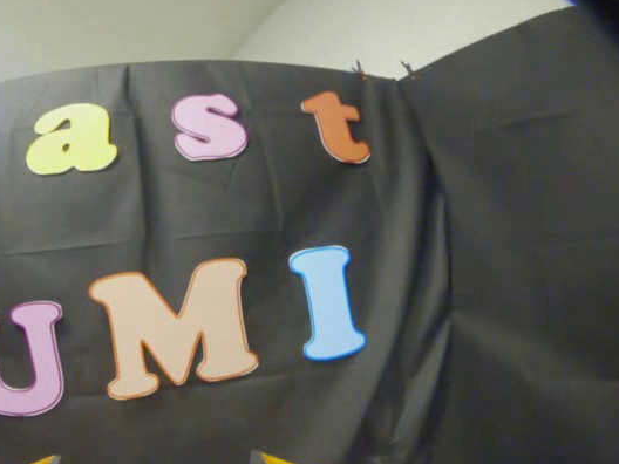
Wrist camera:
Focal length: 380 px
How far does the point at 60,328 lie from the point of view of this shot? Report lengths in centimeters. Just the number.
70.7
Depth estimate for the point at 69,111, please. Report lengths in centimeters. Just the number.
88.4
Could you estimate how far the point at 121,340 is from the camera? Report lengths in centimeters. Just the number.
75.8
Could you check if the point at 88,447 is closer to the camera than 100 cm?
yes
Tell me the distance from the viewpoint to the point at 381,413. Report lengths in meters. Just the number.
0.970
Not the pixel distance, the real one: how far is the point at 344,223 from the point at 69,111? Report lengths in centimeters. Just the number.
84.5
